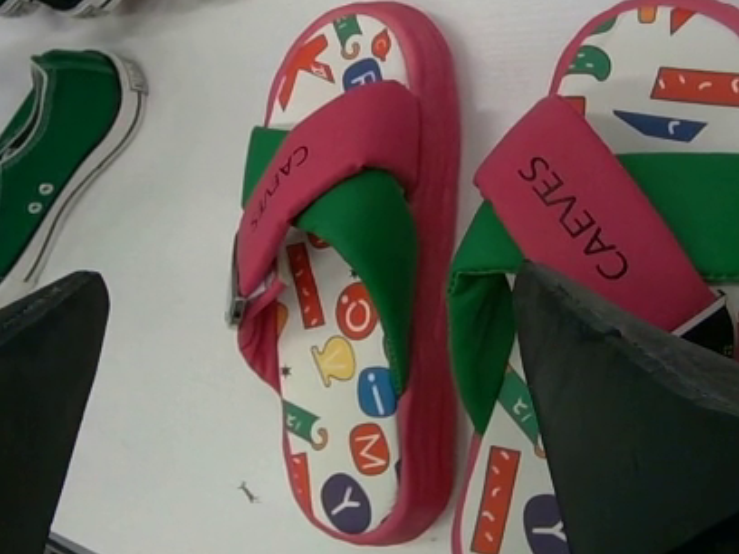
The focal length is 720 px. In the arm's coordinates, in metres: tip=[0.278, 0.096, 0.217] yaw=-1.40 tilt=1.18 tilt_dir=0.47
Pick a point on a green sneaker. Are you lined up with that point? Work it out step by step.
Green sneaker: at (78, 116)
Where the gripper would land if it went straight down: (583, 307)
Offset right in the picture ~ -0.286 m
Offset up in the picture ~ 0.126 m
Picture right, in the arm's axes = (cos(yaw), sin(yaw)) = (cos(-1.40), sin(-1.40)) = (0.170, -0.985)
Picture up, in the arm's axes = (-sin(yaw), cos(yaw)) = (0.985, 0.170)
Move = offset right * picture right + offset up * picture up = -0.286 * (0.170, -0.985) + 0.126 * (0.985, 0.170) = (0.075, 0.303) m
Target = tip + move = (0.278, 0.096) + (0.075, 0.303) = (0.353, 0.399) m
Distance to move = sqrt(0.075**2 + 0.303**2) = 0.312 m
Lined up (within 0.02 m)? 0.312 >= 0.02, so no
